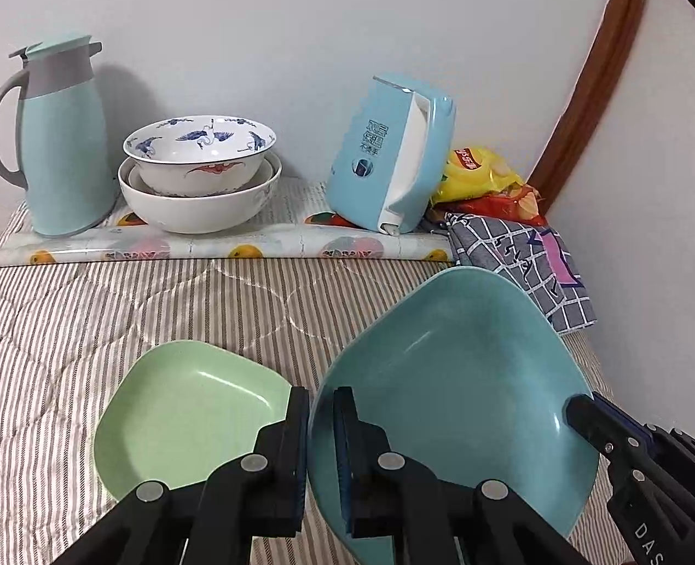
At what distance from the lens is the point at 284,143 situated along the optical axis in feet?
1.562

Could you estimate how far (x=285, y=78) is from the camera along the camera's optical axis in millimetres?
405

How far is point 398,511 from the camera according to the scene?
60 millimetres

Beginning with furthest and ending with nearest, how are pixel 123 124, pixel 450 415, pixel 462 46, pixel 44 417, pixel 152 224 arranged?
1. pixel 462 46
2. pixel 123 124
3. pixel 152 224
4. pixel 44 417
5. pixel 450 415

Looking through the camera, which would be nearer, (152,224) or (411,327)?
(411,327)

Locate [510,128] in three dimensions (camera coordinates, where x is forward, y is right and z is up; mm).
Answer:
(561, 325, 308)

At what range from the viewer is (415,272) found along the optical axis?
430 mm

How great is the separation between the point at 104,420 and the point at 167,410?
0.054 meters

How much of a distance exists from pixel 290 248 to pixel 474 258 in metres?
0.226

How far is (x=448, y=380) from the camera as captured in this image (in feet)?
0.488

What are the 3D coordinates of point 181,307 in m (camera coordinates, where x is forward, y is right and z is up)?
(0.296, -0.159, -0.022)

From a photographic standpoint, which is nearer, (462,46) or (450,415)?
(450,415)

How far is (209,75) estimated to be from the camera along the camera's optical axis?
36.4 cm

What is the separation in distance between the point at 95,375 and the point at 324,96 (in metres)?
0.454

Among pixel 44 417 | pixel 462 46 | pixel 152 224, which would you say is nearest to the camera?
pixel 44 417

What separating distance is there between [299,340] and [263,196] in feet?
0.516

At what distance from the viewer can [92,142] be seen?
10.90 inches

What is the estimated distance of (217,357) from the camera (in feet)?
0.792

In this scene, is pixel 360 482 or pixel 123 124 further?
pixel 123 124

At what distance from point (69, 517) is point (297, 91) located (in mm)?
548

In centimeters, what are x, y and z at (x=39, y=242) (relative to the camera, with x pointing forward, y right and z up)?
(27.3, -36.3, 6.0)

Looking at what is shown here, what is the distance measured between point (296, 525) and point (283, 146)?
501mm

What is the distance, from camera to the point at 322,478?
10.2 centimetres
